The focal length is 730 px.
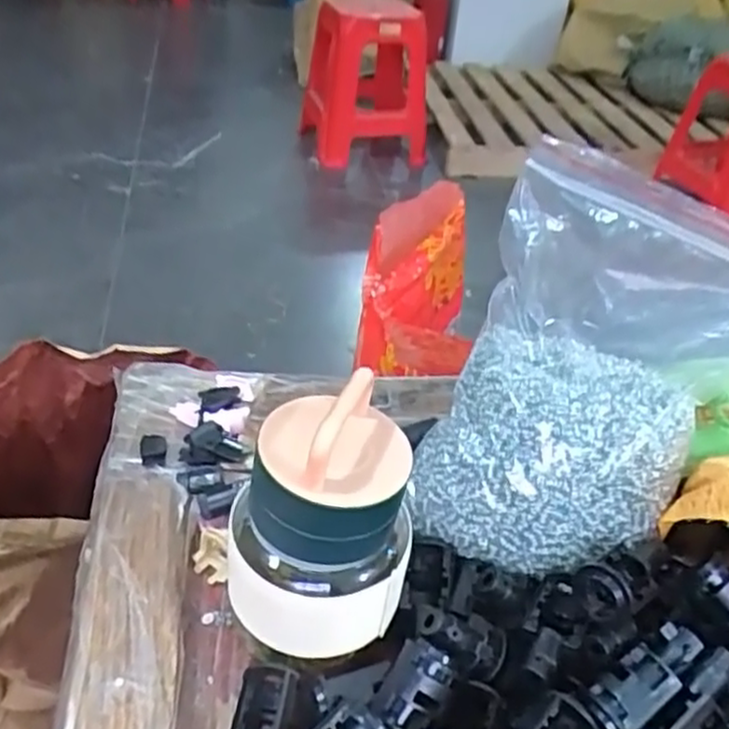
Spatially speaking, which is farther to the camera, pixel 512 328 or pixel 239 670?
pixel 512 328

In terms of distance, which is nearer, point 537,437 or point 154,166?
point 537,437

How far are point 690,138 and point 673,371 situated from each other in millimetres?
2224

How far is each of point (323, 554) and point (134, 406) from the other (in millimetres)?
196

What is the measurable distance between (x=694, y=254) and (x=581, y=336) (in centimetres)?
6.5

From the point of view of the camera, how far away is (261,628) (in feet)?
0.987

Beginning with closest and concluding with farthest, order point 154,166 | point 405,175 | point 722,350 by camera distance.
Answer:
point 722,350 → point 405,175 → point 154,166

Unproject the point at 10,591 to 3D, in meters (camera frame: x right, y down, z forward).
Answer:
(-0.294, 0.188, 0.602)

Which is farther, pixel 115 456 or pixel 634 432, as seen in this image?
pixel 115 456

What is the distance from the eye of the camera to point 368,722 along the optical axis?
28.3 centimetres

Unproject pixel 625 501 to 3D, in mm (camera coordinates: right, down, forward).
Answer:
(117, 61, 325)

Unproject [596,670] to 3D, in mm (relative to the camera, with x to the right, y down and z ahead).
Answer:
(96, 126, 299)

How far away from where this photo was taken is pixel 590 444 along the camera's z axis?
0.321 metres

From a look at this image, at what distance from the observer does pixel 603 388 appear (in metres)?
0.344

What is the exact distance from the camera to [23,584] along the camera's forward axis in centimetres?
60.5

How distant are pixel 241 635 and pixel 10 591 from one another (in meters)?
0.365

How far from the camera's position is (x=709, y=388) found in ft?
1.223

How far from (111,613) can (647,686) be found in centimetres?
22.5

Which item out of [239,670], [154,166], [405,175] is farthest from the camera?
[154,166]

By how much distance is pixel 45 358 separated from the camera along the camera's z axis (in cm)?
75.0

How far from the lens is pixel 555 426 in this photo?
1.064 ft

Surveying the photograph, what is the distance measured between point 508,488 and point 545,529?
0.025m

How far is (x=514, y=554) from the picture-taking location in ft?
1.112
